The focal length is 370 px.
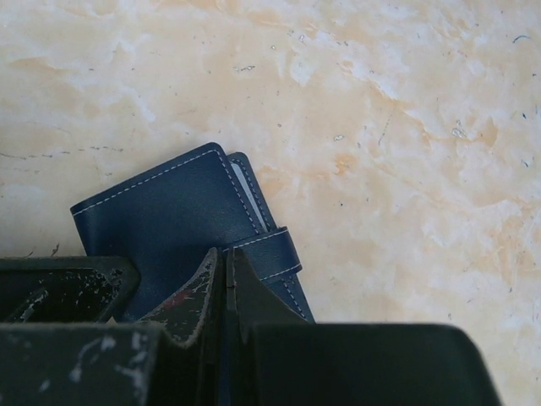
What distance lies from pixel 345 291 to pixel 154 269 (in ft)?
0.322

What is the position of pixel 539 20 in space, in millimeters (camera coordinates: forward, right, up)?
(287, 197, 134)

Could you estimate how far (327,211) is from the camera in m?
0.194

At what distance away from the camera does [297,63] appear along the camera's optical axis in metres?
0.201

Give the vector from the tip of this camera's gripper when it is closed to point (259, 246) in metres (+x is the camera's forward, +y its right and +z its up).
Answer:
(0.011, 0.013, 0.003)

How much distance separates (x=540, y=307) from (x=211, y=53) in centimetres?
25.0

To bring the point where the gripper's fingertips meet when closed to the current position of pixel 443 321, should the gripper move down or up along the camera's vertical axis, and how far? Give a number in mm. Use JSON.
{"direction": "down", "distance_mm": 45}

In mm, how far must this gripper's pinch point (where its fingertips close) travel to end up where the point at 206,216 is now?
19

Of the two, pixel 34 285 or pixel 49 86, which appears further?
pixel 49 86

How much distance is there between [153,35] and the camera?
0.172m

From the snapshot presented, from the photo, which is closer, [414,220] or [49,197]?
[49,197]

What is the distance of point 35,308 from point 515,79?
0.312 meters

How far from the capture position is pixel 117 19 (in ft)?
0.548

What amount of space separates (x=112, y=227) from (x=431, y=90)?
0.204 meters

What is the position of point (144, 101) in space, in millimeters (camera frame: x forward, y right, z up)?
(166, -59, 47)

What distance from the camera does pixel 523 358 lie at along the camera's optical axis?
0.231m

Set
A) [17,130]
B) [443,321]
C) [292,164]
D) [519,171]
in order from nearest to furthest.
[17,130] < [292,164] < [443,321] < [519,171]

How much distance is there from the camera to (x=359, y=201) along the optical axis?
203 millimetres

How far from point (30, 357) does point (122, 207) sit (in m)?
0.121

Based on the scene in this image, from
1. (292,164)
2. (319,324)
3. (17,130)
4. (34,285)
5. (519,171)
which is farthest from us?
(519,171)

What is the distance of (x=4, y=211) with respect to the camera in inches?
5.41

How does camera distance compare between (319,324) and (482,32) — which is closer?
(319,324)

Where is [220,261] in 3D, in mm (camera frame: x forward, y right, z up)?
(128, -18, -21)

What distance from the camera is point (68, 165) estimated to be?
0.490 feet

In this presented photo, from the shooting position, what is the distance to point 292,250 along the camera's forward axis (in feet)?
0.545

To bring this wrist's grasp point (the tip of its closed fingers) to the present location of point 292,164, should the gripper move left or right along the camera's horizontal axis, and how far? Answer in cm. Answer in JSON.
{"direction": "right", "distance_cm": 2.8}

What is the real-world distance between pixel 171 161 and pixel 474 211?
7.35 inches
